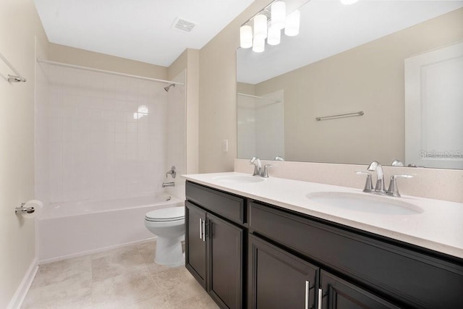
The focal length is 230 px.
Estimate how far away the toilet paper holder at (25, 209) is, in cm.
152.5
